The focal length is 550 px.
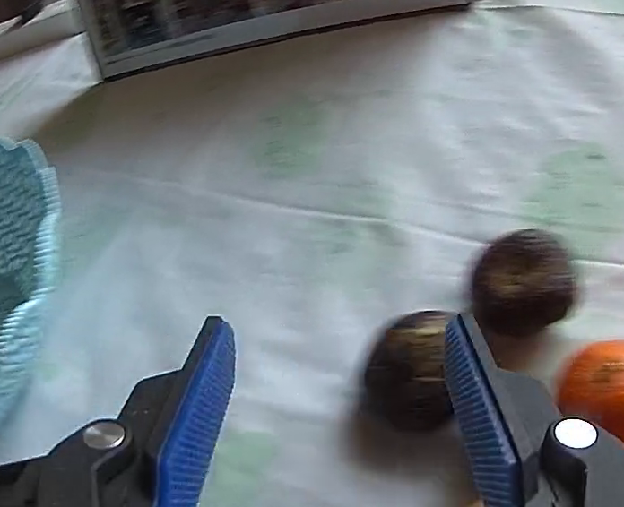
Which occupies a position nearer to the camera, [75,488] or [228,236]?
[75,488]

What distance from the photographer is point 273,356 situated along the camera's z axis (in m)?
0.212

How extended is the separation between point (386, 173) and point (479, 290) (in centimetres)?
8.9

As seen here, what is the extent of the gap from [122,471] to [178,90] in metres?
0.325

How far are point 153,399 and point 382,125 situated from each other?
215mm

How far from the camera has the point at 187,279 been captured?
250mm

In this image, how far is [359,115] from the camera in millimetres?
288

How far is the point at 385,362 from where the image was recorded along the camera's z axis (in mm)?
176

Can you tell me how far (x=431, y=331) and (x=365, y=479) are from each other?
0.054 m

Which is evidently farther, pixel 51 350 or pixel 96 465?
pixel 51 350

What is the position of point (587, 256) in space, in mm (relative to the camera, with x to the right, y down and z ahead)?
(107, 3, 197)

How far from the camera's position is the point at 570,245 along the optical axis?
203 mm

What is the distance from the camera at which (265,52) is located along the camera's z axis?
1.179 feet

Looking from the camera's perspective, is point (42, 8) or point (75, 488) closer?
point (75, 488)

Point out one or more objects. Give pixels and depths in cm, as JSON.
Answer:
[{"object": "oranges", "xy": [619, 390], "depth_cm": 13.5}, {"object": "tablecloth", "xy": [435, 153], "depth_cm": 25.5}]

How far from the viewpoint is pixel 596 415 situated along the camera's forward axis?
0.137m

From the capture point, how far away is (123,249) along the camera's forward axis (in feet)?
0.900

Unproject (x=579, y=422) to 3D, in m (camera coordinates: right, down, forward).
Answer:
(0.042, 0.028, 0.078)
